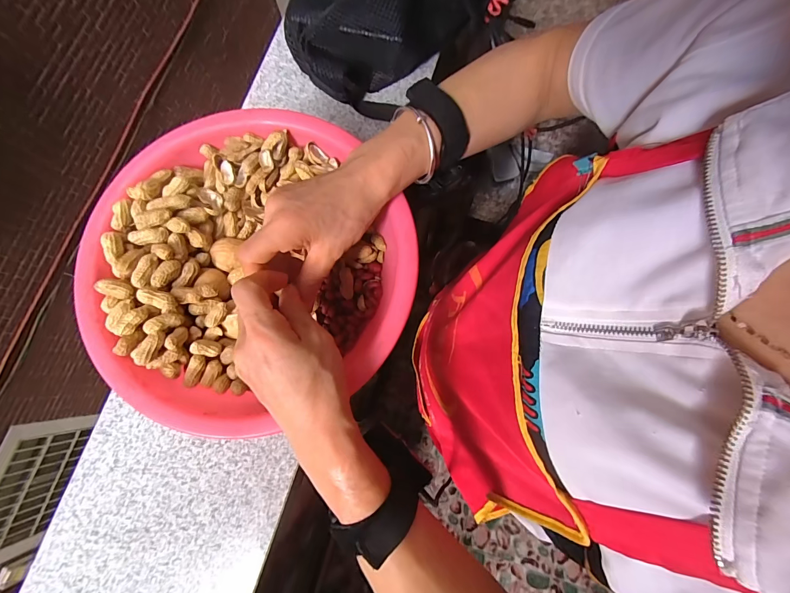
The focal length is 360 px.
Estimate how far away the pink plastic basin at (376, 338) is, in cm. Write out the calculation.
Opposite edges: (75, 274), (417, 274)
Real size: about 31.0 cm
Size in pixels = 417 - 75 = 342 px
Distance = focal length * real size / size in pixels = 360 * 31.0 / 342 = 32.6 cm
